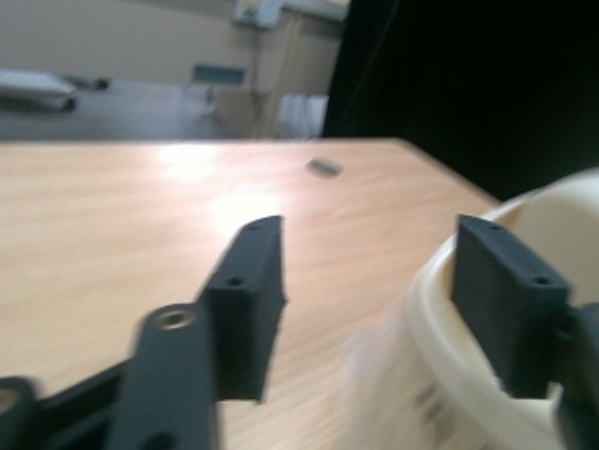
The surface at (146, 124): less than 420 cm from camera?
yes
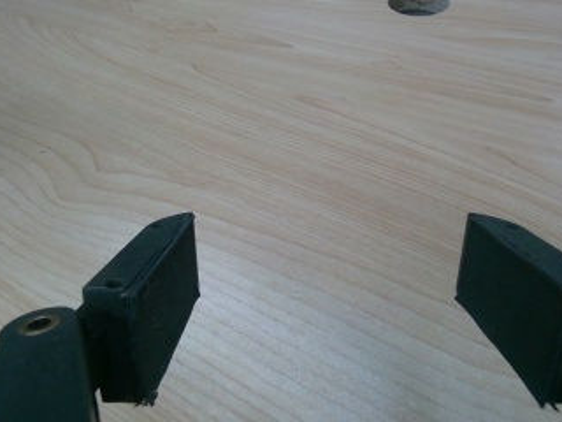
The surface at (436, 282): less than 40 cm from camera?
yes
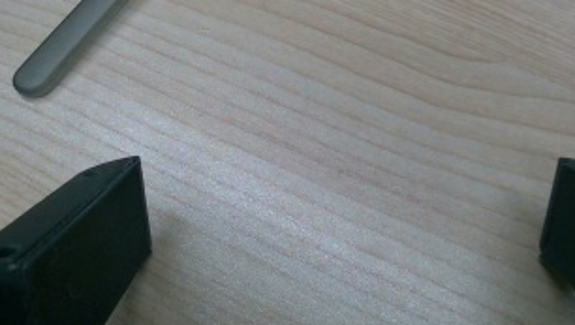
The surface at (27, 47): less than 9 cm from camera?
no
